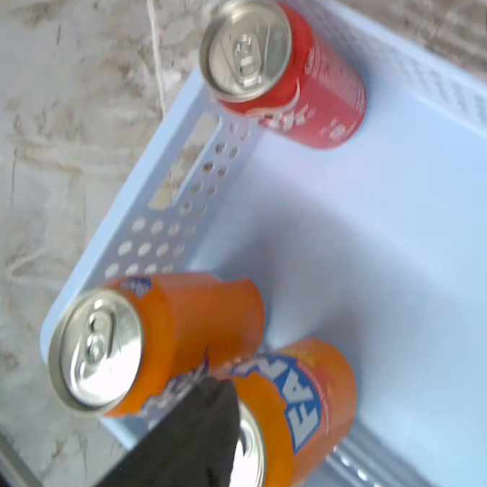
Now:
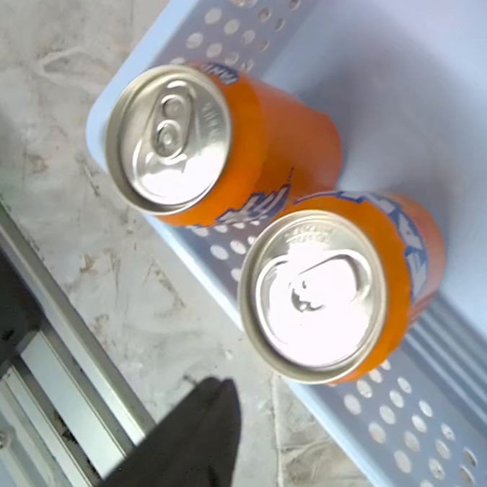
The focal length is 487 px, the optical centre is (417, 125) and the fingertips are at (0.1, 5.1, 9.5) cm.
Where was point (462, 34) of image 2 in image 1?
[353, 190]
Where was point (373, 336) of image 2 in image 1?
out of view
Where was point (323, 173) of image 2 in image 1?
[250, 331]
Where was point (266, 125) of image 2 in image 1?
[176, 321]
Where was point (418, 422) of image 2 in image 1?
out of view
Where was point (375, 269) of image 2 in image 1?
[256, 433]
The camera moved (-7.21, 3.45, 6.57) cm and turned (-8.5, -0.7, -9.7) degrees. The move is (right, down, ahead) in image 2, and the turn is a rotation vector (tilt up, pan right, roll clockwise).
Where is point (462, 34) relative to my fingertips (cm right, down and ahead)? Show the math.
Same point in image 1: (353, 190)
Lens distortion: small
With the camera's turn undone = (353, 190) rotated by (8.5, 0.7, 9.7) degrees = (356, 107)
Disparity in x = 356 - 462 = -106 px
Pixels from centre = 356 - 417 = -61 px
Depth = (focal length × move right - pixels from centre × move ahead) / disparity = (487 × (-7.21) - (-61) × 6.57) / (-106) = (-3511.27 - (-400.77)) / (-106) = -3110.5 / (-106) = 29.3 cm
Right of the camera ≈ 2.7 cm
Down from the camera ≈ -5.1 cm
From the fingertips = (right, down, depth) - fingertips = (2.7, -5.1, 29.3) - (0.1, 5.1, 9.5) = (2.6, -10.2, 19.8) cm
Between the fingers? no
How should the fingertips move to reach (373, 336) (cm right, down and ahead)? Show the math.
Same point in image 1: out of view, so can't triangulate
Estimated depth ≈ 16.3 cm
Right of the camera ≈ -1.5 cm
Down from the camera ≈ 6.6 cm
From the fingertips = (right, down, depth) - fingertips = (-1.5, 6.6, 16.3) - (0.1, 5.1, 9.5) = (-1.6, 1.5, 6.8) cm
Between the fingers? no
